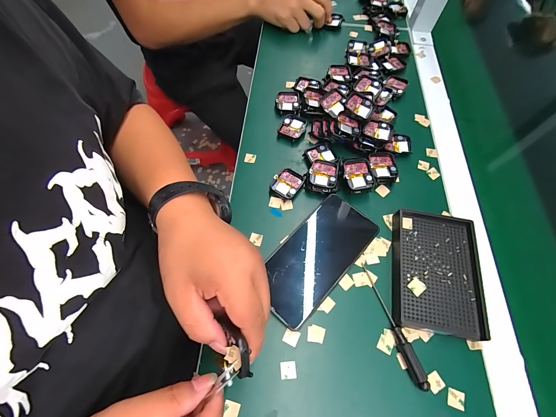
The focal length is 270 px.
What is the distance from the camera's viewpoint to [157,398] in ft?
0.623

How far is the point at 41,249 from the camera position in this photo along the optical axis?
0.178 m

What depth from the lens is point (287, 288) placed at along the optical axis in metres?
0.300

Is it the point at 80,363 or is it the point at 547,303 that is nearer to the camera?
the point at 80,363

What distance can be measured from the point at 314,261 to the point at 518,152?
864 millimetres

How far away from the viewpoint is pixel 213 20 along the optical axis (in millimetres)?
530

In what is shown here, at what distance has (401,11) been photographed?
1.832 feet

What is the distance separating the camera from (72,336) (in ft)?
0.713

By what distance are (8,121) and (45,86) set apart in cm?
3.7

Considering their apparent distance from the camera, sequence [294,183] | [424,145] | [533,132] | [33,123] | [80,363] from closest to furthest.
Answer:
[33,123] → [80,363] → [294,183] → [424,145] → [533,132]

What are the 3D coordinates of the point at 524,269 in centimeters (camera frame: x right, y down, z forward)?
(87.6, 21.7, 94.7)

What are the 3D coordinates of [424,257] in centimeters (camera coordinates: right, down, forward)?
(17.4, 5.9, 31.7)

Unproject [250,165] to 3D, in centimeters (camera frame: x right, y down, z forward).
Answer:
(-4.0, -6.3, 39.1)

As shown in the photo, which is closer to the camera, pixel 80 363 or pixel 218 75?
pixel 80 363

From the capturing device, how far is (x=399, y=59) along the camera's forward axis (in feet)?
1.601

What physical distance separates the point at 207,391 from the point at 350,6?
76.2 cm

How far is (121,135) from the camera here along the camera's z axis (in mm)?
309

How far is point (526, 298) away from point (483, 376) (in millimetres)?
951

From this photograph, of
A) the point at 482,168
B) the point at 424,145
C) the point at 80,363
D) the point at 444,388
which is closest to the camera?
the point at 80,363

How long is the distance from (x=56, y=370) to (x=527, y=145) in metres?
1.101

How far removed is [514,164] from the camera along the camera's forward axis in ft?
2.727

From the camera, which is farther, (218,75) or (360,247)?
(218,75)

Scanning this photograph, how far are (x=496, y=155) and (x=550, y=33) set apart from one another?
2.596 feet
